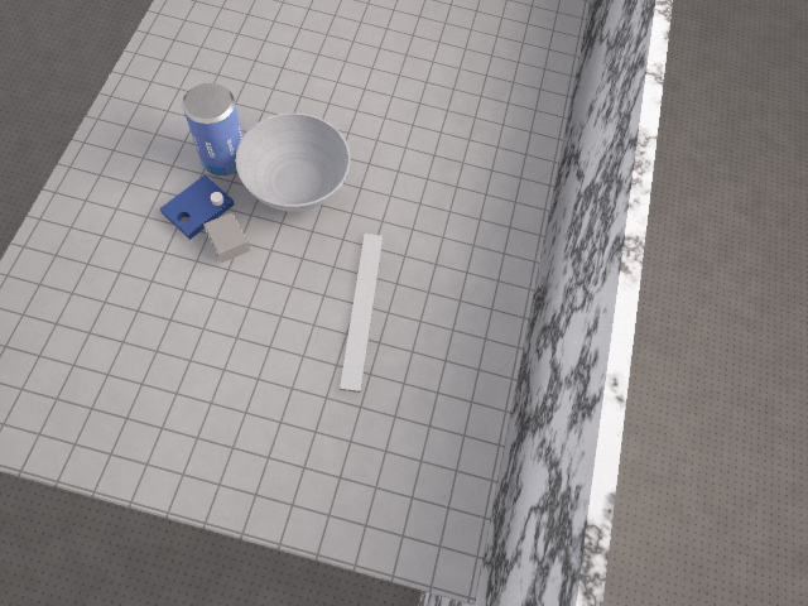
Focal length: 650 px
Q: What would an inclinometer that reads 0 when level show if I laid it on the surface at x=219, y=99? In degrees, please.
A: 0
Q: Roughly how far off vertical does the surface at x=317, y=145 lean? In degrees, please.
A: 40
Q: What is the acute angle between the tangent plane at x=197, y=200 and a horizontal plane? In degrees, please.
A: 0
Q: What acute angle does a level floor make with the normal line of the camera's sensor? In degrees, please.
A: 66
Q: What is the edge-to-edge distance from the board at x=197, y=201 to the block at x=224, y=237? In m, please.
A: 0.01
